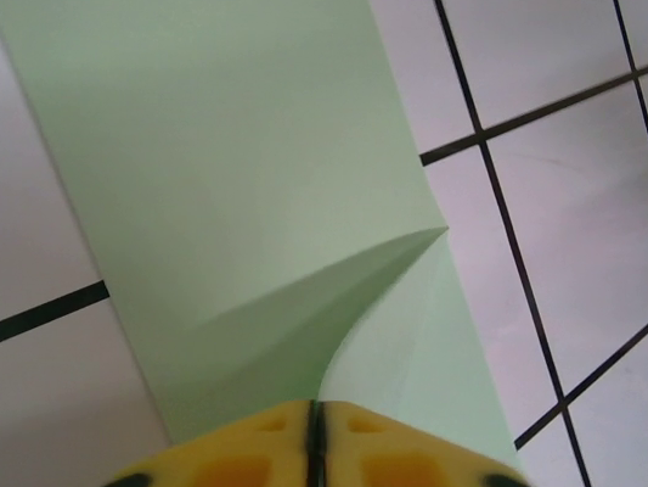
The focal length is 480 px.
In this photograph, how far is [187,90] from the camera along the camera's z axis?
0.374 ft

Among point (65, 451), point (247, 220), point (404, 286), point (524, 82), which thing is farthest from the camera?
point (524, 82)

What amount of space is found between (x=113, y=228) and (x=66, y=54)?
0.04m

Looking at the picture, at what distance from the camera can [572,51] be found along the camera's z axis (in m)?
0.19

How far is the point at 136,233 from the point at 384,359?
7.6cm

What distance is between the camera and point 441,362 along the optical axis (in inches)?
5.81

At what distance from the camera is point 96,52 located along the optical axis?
0.342 feet

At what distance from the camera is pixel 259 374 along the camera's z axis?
0.12m

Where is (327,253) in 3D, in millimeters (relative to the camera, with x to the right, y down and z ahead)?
(1, 3, 130)

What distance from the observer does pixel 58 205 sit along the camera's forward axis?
0.10 m

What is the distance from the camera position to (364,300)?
135mm

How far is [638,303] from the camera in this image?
20.0cm

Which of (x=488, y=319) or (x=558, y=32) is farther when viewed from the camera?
(x=558, y=32)

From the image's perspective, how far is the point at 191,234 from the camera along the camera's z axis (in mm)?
113

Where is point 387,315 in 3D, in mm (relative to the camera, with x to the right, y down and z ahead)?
(18, 21, 139)

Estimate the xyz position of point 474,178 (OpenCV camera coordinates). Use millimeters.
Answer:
(49, -21, 158)

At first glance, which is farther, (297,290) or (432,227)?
(432,227)

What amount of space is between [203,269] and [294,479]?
0.06 meters

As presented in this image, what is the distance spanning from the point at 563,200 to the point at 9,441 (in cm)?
18.3

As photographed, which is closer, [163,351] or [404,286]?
[163,351]

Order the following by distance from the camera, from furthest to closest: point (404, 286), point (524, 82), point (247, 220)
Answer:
point (524, 82)
point (404, 286)
point (247, 220)

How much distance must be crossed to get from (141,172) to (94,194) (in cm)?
1.1

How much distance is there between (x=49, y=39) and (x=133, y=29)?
18 mm
